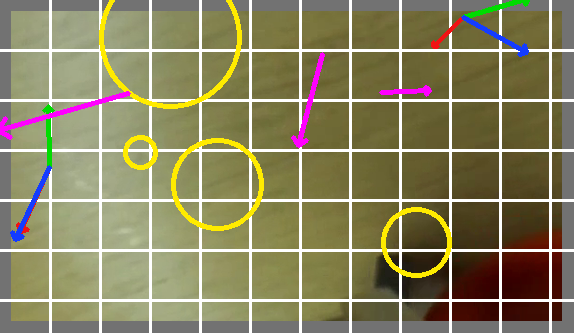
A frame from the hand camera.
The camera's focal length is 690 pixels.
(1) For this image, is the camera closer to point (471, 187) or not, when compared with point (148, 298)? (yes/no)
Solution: yes
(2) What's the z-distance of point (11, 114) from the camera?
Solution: 190 mm
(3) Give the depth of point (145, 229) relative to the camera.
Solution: 190 mm
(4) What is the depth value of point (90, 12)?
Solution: 177 mm
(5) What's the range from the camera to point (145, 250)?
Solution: 192 mm
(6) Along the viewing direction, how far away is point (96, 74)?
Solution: 181 mm
